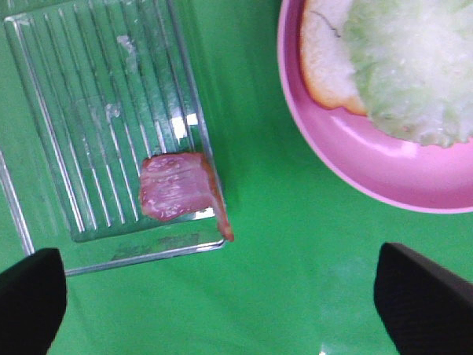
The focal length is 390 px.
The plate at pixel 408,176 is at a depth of 27 cm.
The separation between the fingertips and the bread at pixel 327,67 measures 17 cm.
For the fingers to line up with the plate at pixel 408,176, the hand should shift 13 cm right.
